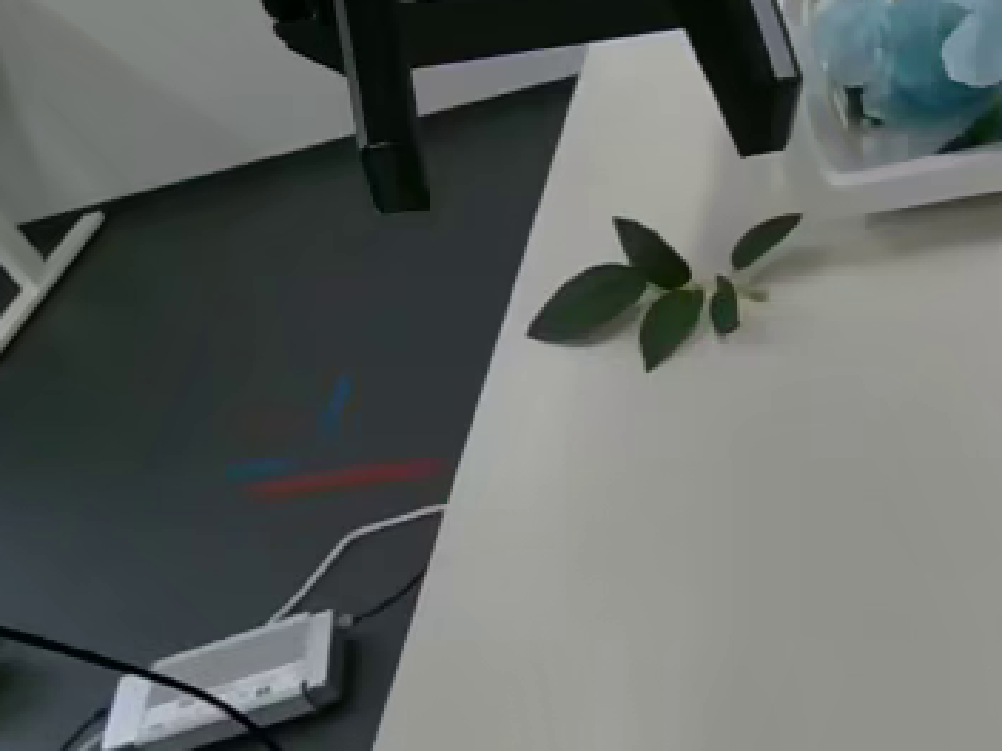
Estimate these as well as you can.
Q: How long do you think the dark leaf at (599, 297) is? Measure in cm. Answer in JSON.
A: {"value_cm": 6.4}
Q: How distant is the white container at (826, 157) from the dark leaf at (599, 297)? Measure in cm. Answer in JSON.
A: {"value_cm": 14.4}
